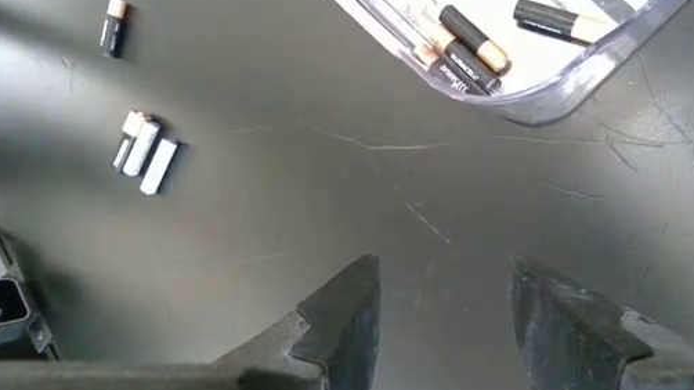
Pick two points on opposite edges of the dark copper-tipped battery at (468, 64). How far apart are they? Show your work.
Physical size ≈ 5.3 cm
Endpoints: (426, 25), (495, 89)
Size in the image = √((495 - 426)² + (89 - 25)²) = 94 px
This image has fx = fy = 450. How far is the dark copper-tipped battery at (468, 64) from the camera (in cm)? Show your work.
Distance from the camera = focal length × physical size / size in the image = 450 × 5.3 / 94 = 25.4 cm
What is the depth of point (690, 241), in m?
0.200
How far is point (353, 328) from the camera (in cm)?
7.5
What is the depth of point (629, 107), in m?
0.211
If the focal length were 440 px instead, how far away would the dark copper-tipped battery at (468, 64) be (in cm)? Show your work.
Distance from the camera = focal length × physical size / size in the image = 440 × 5.3 / 94 = 24.8 cm
